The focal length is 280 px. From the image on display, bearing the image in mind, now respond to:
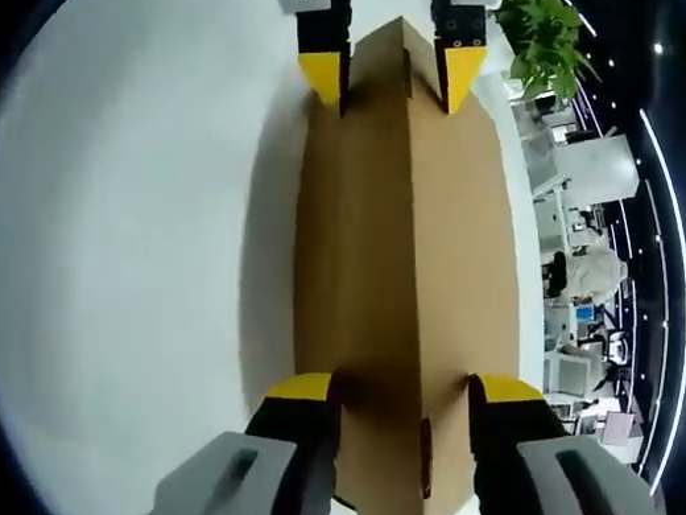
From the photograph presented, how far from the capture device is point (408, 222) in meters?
0.104

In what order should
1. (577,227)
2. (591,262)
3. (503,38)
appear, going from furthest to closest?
(577,227), (591,262), (503,38)

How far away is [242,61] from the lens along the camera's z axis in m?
0.155

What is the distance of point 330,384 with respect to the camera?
0.097 metres

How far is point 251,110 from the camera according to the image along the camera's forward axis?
0.524 feet

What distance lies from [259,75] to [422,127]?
13.1 centimetres

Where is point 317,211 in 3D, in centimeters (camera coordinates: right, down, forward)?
(-1.5, -2.5, 15.5)

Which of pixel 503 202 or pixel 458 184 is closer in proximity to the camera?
pixel 458 184

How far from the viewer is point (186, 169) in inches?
5.13

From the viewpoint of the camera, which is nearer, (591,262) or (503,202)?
(503,202)

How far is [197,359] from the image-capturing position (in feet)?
0.401

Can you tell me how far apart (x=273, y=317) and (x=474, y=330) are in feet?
0.359

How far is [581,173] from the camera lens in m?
3.268

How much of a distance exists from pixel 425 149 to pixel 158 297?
0.146 metres

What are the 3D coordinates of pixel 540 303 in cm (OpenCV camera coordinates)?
(62.7, 15.4, 72.4)

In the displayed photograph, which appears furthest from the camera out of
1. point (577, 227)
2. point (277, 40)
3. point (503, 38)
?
point (577, 227)

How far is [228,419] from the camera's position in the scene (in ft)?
0.410

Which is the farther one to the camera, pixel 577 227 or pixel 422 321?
pixel 577 227

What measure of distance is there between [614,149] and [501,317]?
5.475 metres

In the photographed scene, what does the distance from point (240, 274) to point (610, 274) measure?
8.194ft

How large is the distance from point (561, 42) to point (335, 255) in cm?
68.1

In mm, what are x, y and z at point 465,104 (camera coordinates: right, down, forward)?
(81, -107, 159)

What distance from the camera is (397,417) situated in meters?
0.094
